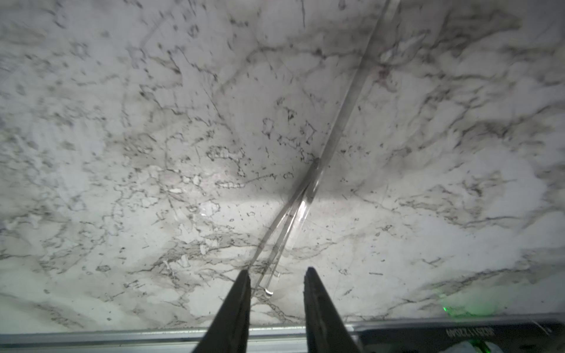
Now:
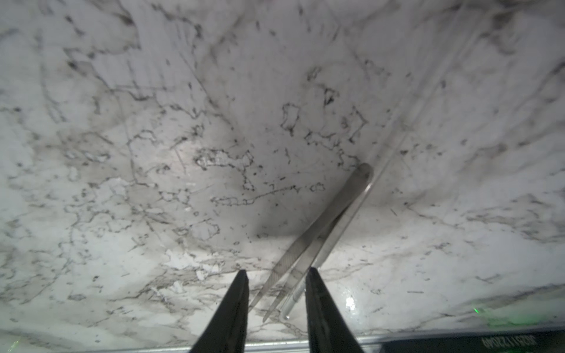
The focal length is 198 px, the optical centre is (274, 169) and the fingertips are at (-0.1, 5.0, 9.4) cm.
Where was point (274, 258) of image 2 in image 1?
[260, 235]
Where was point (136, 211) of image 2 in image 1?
[163, 191]
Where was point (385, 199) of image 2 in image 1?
[337, 186]
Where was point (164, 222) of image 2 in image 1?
[181, 200]
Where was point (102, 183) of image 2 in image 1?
[144, 168]
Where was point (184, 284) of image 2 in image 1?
[190, 257]
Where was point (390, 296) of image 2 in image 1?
[356, 278]
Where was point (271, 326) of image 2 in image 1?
[258, 307]
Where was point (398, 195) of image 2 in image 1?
[345, 183]
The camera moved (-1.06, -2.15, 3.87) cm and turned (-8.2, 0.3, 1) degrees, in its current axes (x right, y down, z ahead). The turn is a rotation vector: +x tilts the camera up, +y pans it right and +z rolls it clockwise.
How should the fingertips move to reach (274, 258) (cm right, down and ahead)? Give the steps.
Same point in image 1: (260, 235)
Lens distortion: small
Without the rotation = (260, 235) rotated by (8.2, -0.3, -1) degrees = (260, 205)
Disparity in y = 205 - 258 = -53 px
Pixels from centre = 205 - 169 = 36 px
Depth = (focal length · move down - pixels from centre · move ahead) / disparity = (198 · (-2.15) - 36 · 3.87) / (-53) = (-425.7 - 139.32) / (-53) = -565.02 / (-53) = 10.7 cm
Right of the camera ≈ 0.0 cm
Down from the camera ≈ 4.5 cm
From the fingertips = (right, down, depth) - fingertips = (0.0, 4.5, 10.7) - (-0.1, 5.0, 9.4) = (0.1, -0.5, 1.3) cm
Between the fingers? maybe
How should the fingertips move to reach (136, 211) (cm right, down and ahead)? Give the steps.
Same point in image 1: (163, 191)
Lens distortion: small
Without the rotation = (163, 191) rotated by (8.2, -0.3, -1) degrees = (162, 165)
Disparity in y = 165 - 211 = -46 px
Pixels from centre = 165 - 169 = -4 px
Depth = (focal length · move down - pixels from centre · move ahead) / disparity = (198 · (-2.15) - (-4) · 3.87) / (-46) = (-425.7 - (-15.48)) / (-46) = -410.22 / (-46) = 8.9 cm
Right of the camera = (x - centre x) · depth / focal length = (136 - 274) · 8.9 / 198 = -6.2 cm
Down from the camera = (y - centre y) · depth / focal length = (211 - 169) · 8.9 / 198 = 1.9 cm
From the fingertips = (right, down, depth) - fingertips = (-6.2, 1.9, 8.9) - (-0.1, 5.0, 9.4) = (-6.1, -3.1, -0.5) cm
Between the fingers? no
